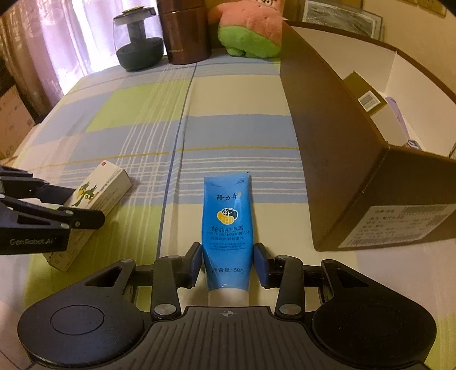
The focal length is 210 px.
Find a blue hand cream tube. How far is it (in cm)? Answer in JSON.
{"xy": [227, 233], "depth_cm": 14.9}
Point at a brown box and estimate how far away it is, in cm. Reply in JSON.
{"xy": [374, 193], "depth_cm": 9.4}
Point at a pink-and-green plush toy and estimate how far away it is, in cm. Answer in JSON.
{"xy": [249, 25], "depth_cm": 33.1}
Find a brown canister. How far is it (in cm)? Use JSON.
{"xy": [184, 18], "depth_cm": 33.3}
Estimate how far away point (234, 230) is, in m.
0.150
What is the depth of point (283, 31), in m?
0.261
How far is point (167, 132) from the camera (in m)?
0.272
